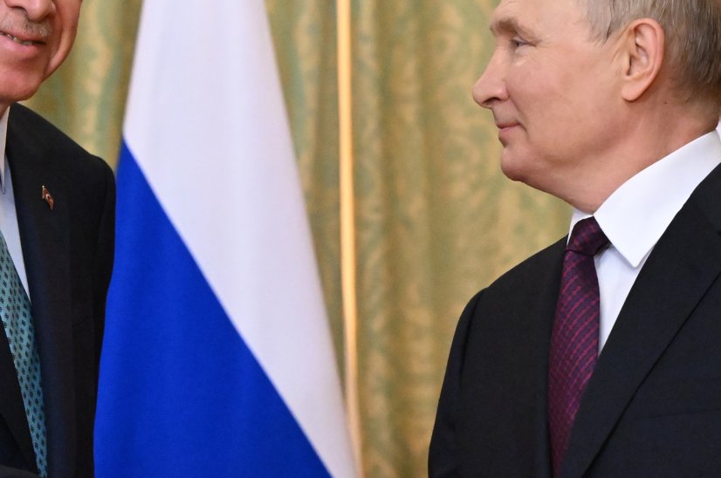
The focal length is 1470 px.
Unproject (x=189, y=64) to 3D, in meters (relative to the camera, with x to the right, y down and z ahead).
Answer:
(-0.38, -0.39, 3.28)

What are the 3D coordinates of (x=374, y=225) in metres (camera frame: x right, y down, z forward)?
(0.03, -0.03, 3.73)

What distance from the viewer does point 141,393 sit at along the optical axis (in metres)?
3.13

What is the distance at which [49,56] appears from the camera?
2.21 m

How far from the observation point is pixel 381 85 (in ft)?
12.4

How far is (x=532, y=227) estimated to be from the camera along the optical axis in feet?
12.3

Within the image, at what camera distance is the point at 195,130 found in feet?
10.7

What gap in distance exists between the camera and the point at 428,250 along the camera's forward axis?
3775 millimetres

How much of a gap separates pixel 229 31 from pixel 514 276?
1.15 m

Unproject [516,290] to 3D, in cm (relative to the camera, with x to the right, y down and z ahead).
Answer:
(25, 8, 240)

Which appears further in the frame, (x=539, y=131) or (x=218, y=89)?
(x=218, y=89)

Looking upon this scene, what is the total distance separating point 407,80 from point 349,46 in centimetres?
17

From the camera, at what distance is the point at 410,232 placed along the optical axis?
3775 mm

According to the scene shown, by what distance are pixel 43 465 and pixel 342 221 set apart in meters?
1.84

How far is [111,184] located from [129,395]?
0.70m

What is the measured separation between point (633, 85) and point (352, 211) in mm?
1718

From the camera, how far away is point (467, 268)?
12.3 ft

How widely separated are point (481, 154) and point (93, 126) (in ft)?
3.24

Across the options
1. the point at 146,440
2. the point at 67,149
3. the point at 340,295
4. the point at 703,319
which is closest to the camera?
the point at 703,319

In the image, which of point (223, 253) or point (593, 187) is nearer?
point (593, 187)

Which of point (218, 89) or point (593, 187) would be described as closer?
point (593, 187)

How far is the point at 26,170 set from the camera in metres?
2.27

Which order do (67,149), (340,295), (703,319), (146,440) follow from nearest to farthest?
(703,319) < (67,149) < (146,440) < (340,295)
